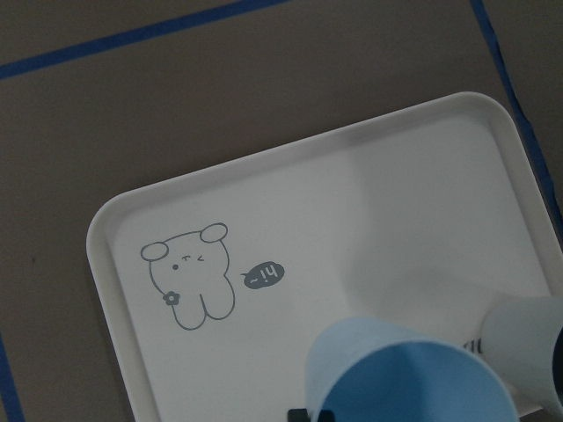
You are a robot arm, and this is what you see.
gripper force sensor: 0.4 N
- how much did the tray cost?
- can't tell from the photo
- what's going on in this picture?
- a white tray with a cartoon animal saying hi on it sits on a dark surface with blue lines, with a light blue rounded object and a white one with a dark opening near the bottom right.
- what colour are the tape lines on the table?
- dark blue
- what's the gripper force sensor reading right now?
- it's reading 0.4 N.
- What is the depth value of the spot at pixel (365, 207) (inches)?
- 11.5 inches
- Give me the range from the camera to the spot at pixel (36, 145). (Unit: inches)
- 11.0 inches
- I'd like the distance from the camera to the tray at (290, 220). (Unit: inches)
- 11.3 inches
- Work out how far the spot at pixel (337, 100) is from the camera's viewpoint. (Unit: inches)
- 11.8 inches
